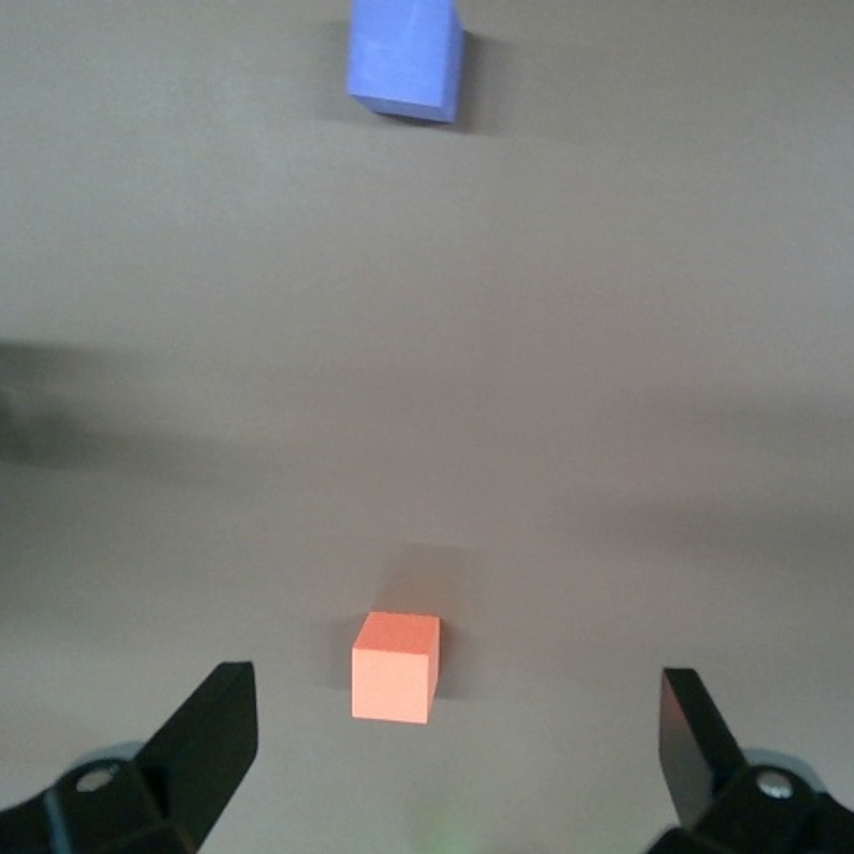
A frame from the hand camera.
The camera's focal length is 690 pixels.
* **the orange block seen at 394,666 width (real):** 6.8 centimeters
* **the orange block seen at 394,666 z-depth:** 53.4 centimeters
* **the purple block seen at 408,54 depth:** 41.3 centimeters
